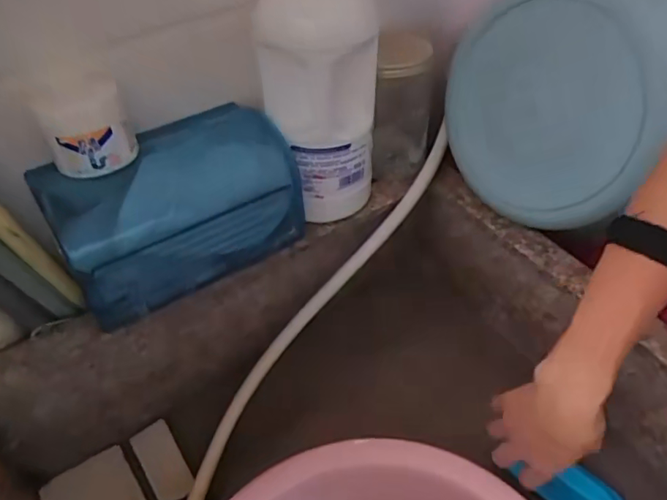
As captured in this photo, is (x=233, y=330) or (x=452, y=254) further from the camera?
(x=452, y=254)

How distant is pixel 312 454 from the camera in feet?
1.648

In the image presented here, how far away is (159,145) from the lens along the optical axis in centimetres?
49.5

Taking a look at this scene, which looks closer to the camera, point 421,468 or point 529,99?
point 421,468

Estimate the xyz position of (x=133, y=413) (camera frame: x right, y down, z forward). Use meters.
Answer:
(-0.224, 0.183, 0.607)

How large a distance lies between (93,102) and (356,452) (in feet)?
1.255

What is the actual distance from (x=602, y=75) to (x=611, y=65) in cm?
1.2

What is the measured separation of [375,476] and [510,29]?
44.6cm

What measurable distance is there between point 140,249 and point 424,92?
1.150ft

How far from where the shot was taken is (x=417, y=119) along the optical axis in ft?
2.079

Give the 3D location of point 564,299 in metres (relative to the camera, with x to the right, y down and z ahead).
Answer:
(0.239, 0.051, 0.558)

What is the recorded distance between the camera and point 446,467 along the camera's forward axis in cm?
49.3

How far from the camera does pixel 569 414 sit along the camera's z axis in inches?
15.60

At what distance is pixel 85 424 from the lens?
1.850 feet

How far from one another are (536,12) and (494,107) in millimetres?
106

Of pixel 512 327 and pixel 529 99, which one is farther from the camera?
pixel 512 327

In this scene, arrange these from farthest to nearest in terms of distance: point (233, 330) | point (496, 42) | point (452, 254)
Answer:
point (452, 254) → point (233, 330) → point (496, 42)

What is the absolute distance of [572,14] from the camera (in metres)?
0.489

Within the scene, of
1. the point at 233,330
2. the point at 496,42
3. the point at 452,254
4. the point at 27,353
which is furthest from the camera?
the point at 452,254

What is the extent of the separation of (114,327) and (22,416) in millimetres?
130

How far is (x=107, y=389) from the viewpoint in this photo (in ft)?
1.832

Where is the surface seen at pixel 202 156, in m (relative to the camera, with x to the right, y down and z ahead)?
(-0.121, -0.086, 0.499)

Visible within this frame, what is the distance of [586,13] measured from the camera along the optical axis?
1.603 feet
